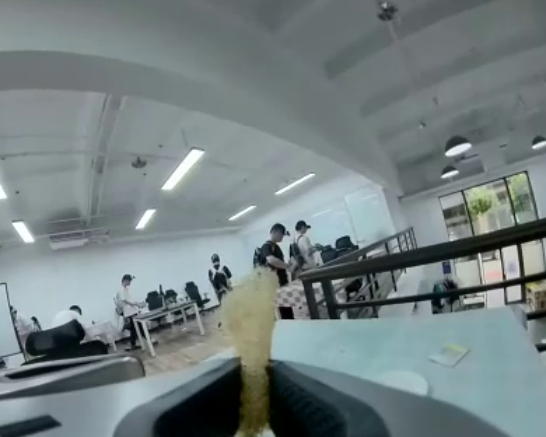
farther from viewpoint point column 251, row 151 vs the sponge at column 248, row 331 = point column 251, row 151
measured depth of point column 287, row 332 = 98 centimeters
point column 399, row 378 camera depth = 41 centimeters
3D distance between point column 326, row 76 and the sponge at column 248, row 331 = 392 centimeters
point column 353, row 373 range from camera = 50 centimeters
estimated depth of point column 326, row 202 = 577 centimeters
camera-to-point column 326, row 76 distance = 312 centimeters
